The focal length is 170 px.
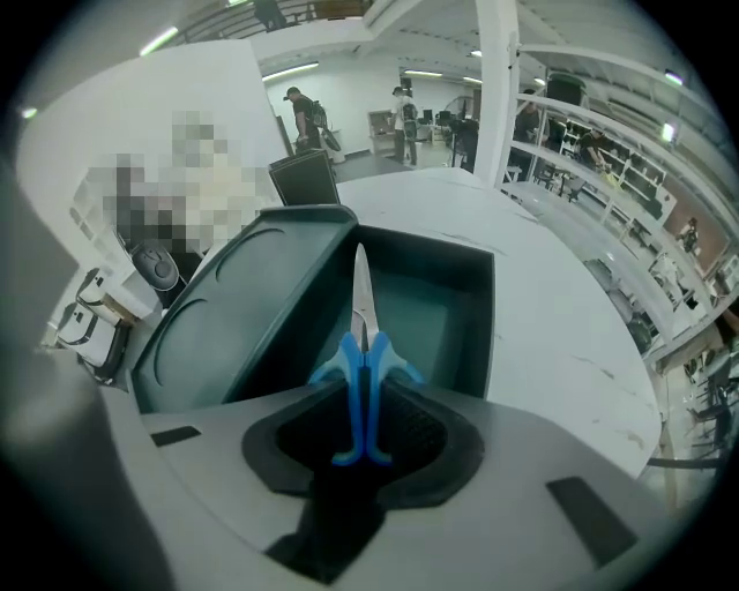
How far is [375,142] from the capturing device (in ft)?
11.596

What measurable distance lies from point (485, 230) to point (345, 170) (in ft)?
12.425

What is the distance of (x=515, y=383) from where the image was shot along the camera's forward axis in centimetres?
11.3

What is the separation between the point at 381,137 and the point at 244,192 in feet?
12.916

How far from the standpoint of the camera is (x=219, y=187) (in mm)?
1141

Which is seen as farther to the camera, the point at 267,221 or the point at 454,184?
the point at 454,184

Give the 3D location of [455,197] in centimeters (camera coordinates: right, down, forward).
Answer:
(17.8, -18.6, 30.1)

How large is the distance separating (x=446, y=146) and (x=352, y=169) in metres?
3.811

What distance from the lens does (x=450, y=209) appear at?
277 millimetres

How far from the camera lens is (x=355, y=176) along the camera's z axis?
281.0 cm

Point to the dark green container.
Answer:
(461,311)

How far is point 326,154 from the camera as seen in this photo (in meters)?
0.209

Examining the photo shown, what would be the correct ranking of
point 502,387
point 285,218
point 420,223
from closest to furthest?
point 502,387 → point 285,218 → point 420,223

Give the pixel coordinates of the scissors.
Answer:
(361,346)

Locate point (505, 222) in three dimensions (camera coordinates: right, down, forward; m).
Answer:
(0.235, -0.116, 0.238)

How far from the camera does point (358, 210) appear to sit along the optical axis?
0.316 m

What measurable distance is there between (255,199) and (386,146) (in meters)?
3.970

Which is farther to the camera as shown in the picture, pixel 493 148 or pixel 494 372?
pixel 493 148

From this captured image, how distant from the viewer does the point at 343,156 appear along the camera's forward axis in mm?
3465
